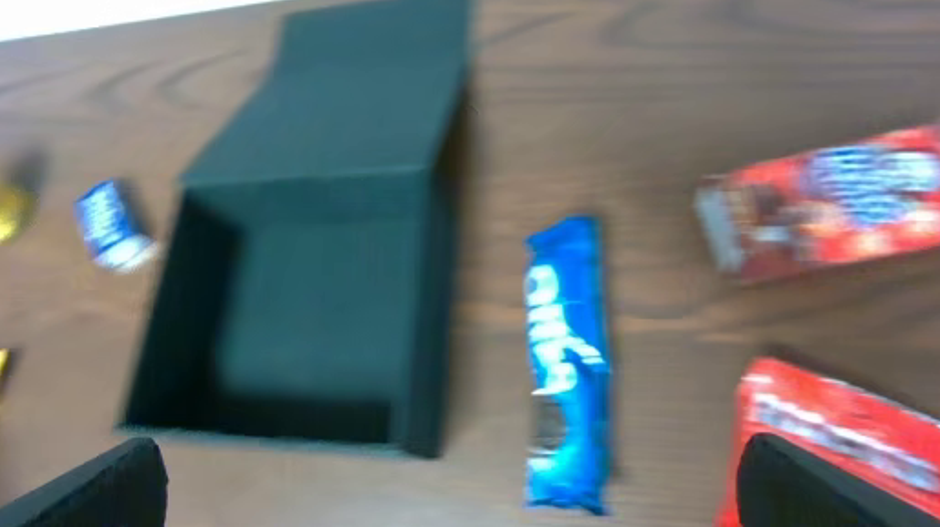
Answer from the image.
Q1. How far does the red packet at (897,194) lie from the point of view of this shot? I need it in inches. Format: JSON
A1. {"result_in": 13.3}

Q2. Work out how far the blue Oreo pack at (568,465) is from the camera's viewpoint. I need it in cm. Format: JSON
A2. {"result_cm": 33.3}

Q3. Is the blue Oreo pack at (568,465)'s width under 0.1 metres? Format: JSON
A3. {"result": true}

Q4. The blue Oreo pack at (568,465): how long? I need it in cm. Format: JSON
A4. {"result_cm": 17.6}

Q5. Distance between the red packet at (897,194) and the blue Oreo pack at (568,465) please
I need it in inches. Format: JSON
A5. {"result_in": 9.6}

